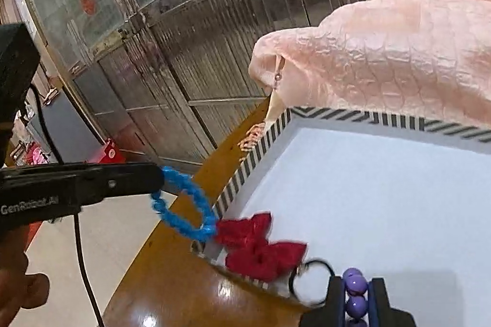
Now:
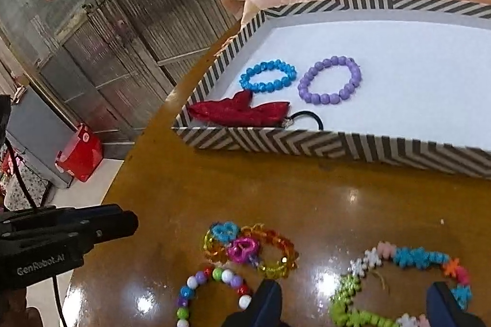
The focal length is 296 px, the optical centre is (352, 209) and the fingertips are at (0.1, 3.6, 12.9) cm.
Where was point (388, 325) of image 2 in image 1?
out of view
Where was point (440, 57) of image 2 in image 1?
[464, 204]
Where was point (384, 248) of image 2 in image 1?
out of view
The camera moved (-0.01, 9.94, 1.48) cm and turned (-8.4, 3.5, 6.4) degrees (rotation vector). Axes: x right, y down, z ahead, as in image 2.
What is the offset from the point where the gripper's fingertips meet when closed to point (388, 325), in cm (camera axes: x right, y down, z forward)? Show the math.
In image 1: out of view, so can't triangulate
Depth by eye ≈ 16.2 cm
Right of the camera ≈ 2.1 cm
Down from the camera ≈ 6.8 cm
Offset = (right, down, depth) - fingertips = (2.1, 6.8, 16.2) - (0.1, 3.6, 12.9) = (2.0, 3.2, 3.3) cm
Between the fingers? no
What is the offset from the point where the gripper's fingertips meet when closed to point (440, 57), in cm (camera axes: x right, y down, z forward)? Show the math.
In image 1: (464, 204)
Lens distortion: too large to triangulate
Depth by eye ≈ 26.5 cm
Right of the camera ≈ 9.0 cm
Down from the camera ≈ -15.6 cm
Offset = (right, down, depth) - fingertips = (9.0, -15.6, 26.5) - (0.1, 3.6, 12.9) = (8.9, -19.2, 13.6) cm
Between the fingers? no
